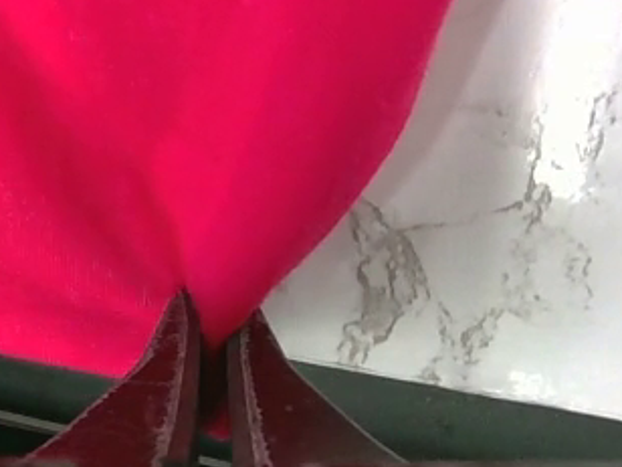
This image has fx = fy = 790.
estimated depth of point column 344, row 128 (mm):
133
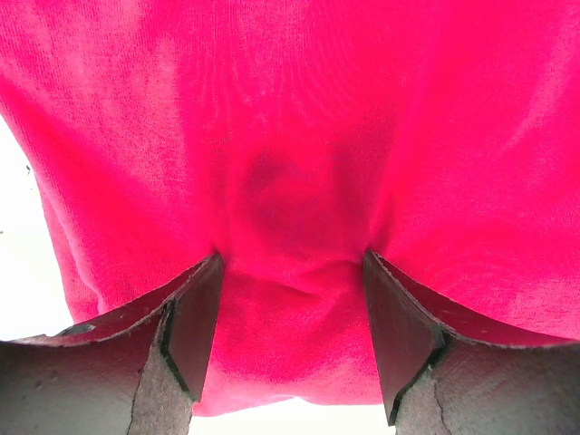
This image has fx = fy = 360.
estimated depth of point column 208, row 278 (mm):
126
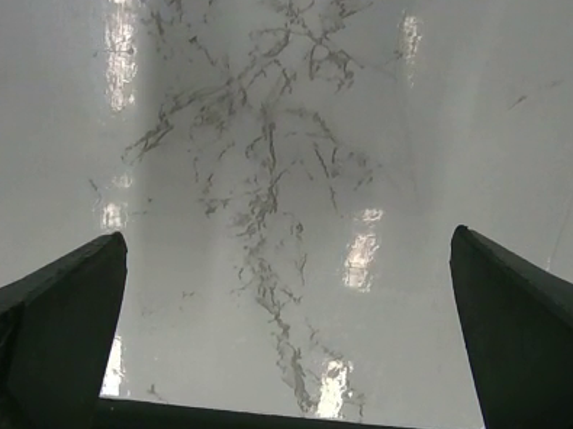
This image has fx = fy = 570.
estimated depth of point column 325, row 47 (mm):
157
